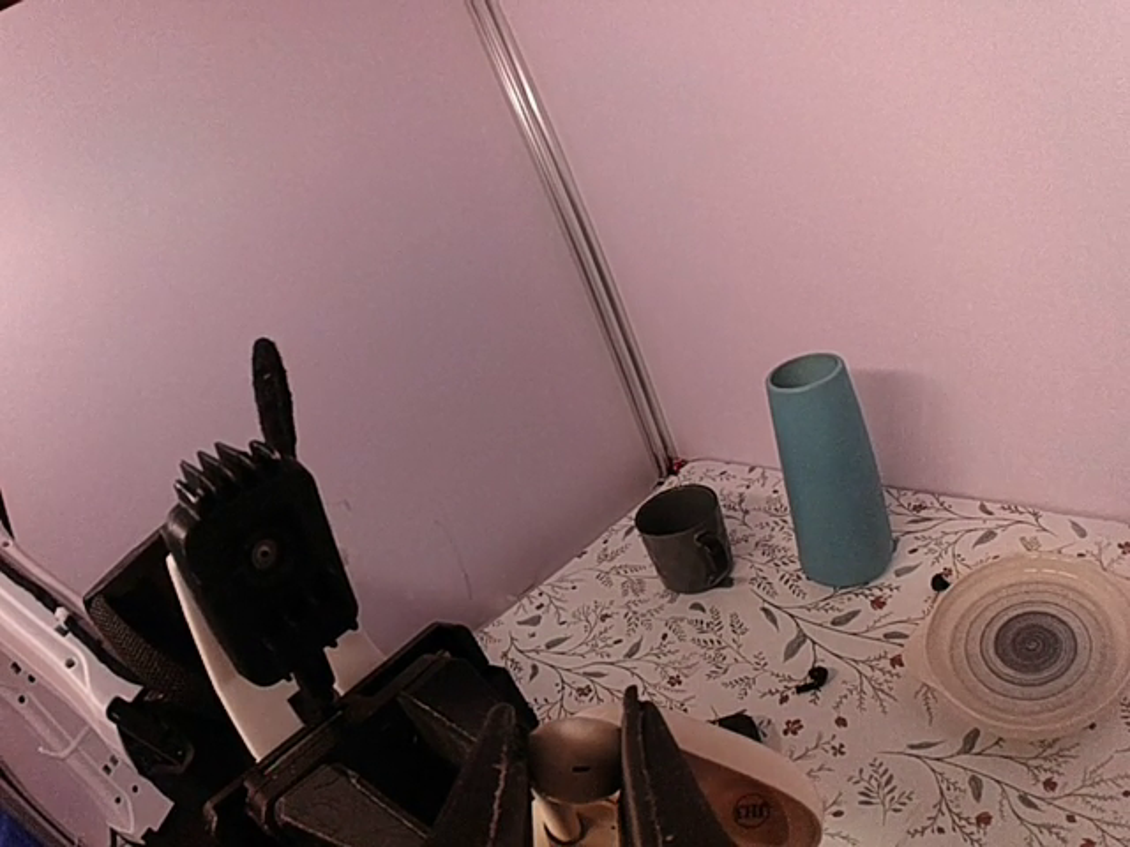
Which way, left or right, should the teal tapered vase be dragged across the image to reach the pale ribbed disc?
right

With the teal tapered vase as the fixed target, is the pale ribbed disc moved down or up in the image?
up

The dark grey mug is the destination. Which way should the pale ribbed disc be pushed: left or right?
left

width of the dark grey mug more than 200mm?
nope

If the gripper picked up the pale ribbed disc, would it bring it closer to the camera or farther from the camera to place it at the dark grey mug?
farther

